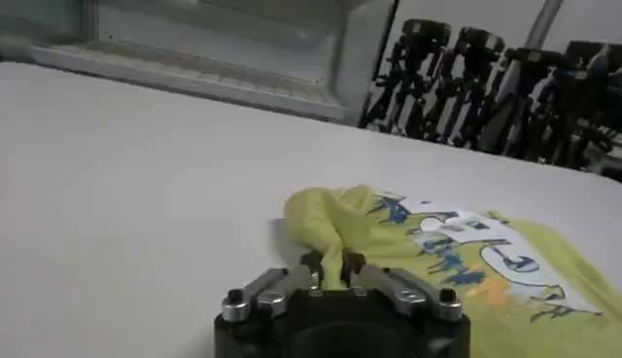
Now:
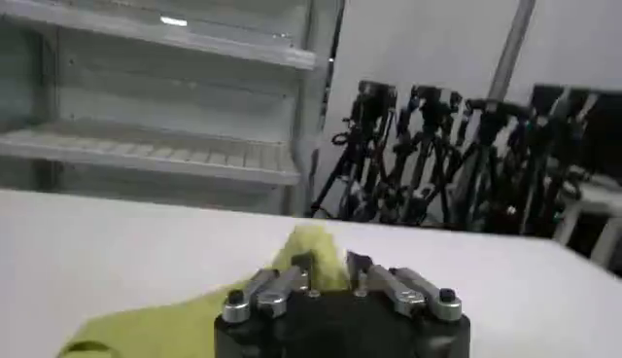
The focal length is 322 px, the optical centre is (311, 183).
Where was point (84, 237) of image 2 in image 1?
[208, 123]
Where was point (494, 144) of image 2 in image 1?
[530, 96]
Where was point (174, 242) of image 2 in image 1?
[288, 136]
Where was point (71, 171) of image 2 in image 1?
hidden
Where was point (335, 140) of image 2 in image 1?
[377, 82]
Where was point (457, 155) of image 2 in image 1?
[490, 106]
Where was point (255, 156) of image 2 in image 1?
[298, 90]
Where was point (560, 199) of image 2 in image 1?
[586, 155]
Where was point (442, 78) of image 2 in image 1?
[480, 27]
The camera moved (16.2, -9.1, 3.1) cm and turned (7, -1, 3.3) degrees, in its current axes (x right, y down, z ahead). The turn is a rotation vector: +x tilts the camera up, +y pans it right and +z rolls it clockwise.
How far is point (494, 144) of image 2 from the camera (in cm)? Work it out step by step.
Match in image 1: (530, 96)
Lens distortion: small
Corrected for the turn = (530, 96) rotated by (-7, 1, -3.3) degrees = (528, 124)
Disparity in x = 528 − 494 = 34 px
Pixels from centre = 528 − 311 = 217 px
Depth = (focal length × move right − pixels from centre × move ahead) ÷ disparity = (322 × 16.2 − 217 × 3.1) ÷ 34 = (5216.4 − 672.7) ÷ 34 = 4543.7 ÷ 34 = 133.6 cm
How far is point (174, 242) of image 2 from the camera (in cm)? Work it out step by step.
Match in image 1: (288, 136)
Lens distortion: small
Corrected for the turn = (288, 136) rotated by (-7, 1, -3.3) degrees = (292, 177)
Disparity in x = 292 − 174 = 118 px
Pixels from centre = 292 − 311 = -19 px
Depth = (focal length × move right − pixels from centre × move ahead) ÷ disparity = (322 × 16.2 − (-19) × 3.1) ÷ 118 = (5216.4 − (-58.9)) ÷ 118 = 5275.3 ÷ 118 = 44.7 cm
